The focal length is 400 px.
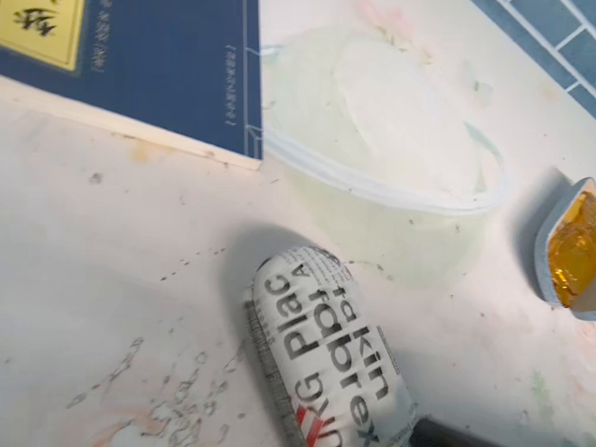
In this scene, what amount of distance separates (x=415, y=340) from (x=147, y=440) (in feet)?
0.504

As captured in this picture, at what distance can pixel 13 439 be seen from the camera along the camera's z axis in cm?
13.8

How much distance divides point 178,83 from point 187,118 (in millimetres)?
19

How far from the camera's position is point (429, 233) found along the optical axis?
10.71 inches

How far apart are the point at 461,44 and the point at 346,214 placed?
0.828 feet

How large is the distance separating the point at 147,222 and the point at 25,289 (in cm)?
5.1

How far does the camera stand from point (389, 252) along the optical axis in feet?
0.812

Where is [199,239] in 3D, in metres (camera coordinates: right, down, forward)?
(-0.046, 0.008, 0.194)

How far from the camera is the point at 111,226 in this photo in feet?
0.586

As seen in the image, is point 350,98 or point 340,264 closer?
point 340,264

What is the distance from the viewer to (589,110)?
0.537 meters

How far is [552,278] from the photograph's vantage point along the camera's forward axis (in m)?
0.289

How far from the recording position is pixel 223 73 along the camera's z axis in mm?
232

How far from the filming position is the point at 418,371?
224 millimetres

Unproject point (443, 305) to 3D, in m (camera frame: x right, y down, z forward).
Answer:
(0.097, 0.052, 0.253)

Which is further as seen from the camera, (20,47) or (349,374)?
(20,47)

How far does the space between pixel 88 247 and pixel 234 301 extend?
0.208 ft

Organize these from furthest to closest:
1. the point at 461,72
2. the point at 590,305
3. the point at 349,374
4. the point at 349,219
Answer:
the point at 461,72
the point at 590,305
the point at 349,219
the point at 349,374

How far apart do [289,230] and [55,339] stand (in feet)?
0.374

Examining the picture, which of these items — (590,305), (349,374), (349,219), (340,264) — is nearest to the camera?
(349,374)

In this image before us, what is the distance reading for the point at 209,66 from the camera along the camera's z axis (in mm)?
229

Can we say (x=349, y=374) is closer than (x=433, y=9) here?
Yes

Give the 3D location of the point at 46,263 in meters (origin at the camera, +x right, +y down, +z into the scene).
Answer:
(-0.096, 0.016, 0.163)
